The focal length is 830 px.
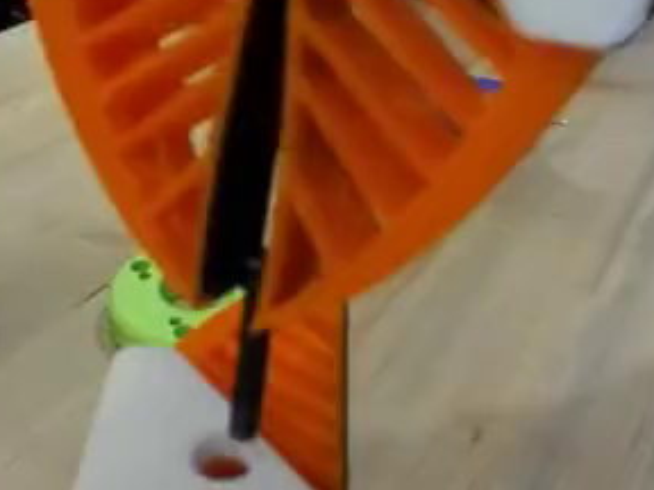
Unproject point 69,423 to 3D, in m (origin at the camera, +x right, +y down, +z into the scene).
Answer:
(-0.115, 0.079, 0.367)

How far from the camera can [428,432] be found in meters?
0.376

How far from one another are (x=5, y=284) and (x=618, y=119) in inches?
18.44

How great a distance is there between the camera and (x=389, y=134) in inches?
4.68

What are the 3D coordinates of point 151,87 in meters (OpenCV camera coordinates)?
(-0.030, -0.027, 0.140)

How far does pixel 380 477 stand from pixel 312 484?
25.2 centimetres

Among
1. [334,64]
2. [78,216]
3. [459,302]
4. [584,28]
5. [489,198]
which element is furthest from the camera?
[489,198]

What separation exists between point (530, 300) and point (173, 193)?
35.1 centimetres

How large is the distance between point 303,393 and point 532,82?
6.7cm

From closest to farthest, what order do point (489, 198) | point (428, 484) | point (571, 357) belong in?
point (428, 484) → point (571, 357) → point (489, 198)

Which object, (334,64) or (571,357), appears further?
(571,357)

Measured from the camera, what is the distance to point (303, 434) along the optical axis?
12.2cm

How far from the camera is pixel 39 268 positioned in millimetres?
456

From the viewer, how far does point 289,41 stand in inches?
4.77

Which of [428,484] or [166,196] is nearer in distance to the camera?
[166,196]

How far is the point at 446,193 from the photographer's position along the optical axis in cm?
11.7

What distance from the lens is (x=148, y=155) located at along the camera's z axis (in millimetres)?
140

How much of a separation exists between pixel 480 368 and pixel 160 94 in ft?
0.992

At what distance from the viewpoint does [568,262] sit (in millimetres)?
490

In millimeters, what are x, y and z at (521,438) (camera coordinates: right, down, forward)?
(88, 88, 375)

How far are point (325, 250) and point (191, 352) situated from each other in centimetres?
3.5

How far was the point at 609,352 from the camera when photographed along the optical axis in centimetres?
42.6
